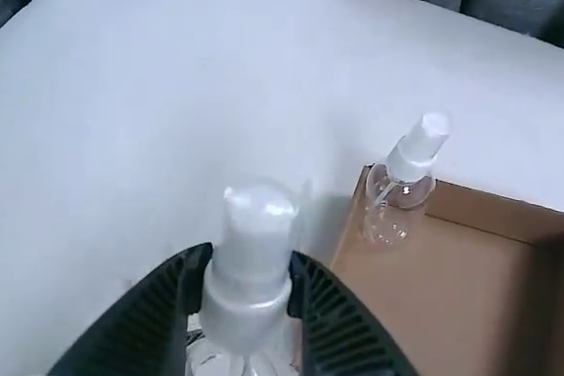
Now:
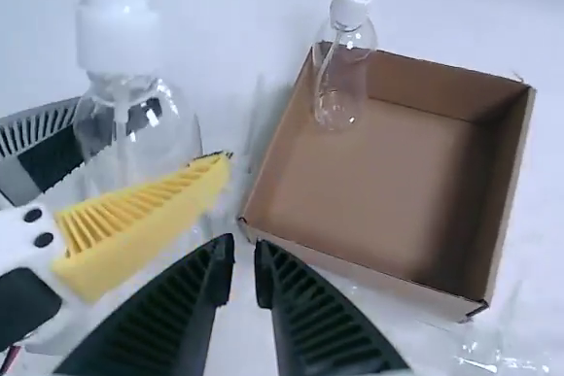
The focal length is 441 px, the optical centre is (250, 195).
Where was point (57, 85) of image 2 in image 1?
[85, 174]
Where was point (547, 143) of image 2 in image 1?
out of view
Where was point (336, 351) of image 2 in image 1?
on the gripper
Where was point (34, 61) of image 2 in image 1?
[60, 147]
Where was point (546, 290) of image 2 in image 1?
out of view
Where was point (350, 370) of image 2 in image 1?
on the gripper
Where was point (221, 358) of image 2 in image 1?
out of view
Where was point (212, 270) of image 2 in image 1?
on the gripper
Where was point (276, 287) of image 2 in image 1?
on the gripper
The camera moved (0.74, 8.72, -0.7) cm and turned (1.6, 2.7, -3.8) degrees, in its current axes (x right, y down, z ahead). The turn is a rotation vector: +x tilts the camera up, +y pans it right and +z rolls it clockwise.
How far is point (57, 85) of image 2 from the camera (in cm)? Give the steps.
Match in image 1: (85, 174)
Lens distortion: small
Corrected for the turn = (85, 174) rotated by (-1.6, -2.7, 3.8) degrees = (63, 174)
Shift in y = 174 - 85 = 89 px
Pixels from centre = 174 - 195 = -21 px
Depth = (focal length * move down - pixels from centre * move ahead) / shift = (441 * 8.72 - (-21) * (-0.7)) / 89 = (3845.52 - 14.7) / 89 = 3830.82 / 89 = 43.0 cm
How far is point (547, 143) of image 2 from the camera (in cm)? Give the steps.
Match in image 1: out of view, so can't triangulate
Estimated depth: about 33.9 cm
